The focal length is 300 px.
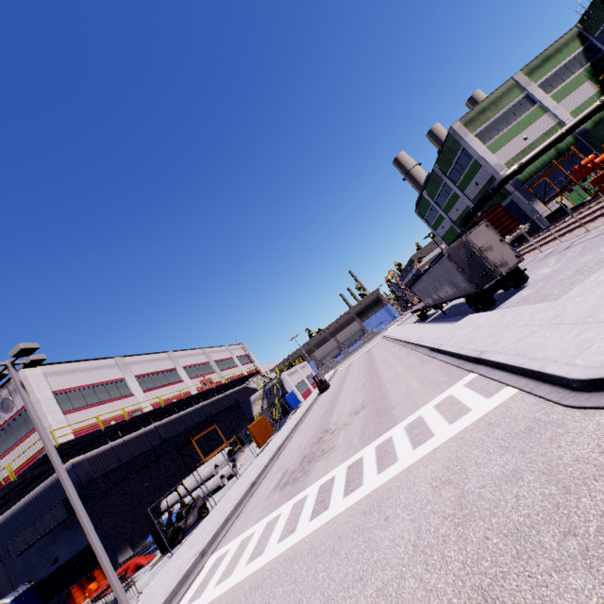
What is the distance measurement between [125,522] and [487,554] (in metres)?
25.0

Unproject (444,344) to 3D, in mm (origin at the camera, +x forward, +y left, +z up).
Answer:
(13641, -6458, -1940)

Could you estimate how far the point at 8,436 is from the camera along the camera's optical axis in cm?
2147

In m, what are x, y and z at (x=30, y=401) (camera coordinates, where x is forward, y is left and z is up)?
(11.59, 10.42, -3.82)

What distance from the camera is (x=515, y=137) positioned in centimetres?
3244

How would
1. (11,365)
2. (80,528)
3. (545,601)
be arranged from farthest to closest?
(80,528)
(11,365)
(545,601)

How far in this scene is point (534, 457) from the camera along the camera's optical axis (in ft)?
14.5

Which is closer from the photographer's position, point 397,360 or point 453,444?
point 453,444

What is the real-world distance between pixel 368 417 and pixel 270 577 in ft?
23.4

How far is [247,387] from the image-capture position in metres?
49.4

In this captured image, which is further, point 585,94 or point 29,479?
point 585,94

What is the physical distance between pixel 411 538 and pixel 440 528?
50cm

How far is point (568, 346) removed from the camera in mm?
6031

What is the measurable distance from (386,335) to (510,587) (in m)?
47.7

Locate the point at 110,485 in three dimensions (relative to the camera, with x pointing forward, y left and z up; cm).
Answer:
(1981, 1254, -1204)

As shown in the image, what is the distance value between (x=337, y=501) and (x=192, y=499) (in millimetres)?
12544

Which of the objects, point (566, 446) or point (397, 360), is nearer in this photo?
point (566, 446)

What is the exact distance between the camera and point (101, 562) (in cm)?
1024

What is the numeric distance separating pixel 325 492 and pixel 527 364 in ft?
20.2

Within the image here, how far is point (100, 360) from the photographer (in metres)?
27.7

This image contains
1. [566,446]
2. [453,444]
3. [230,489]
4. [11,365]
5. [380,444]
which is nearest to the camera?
[566,446]

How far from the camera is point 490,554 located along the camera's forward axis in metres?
3.53

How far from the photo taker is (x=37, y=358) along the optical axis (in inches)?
499
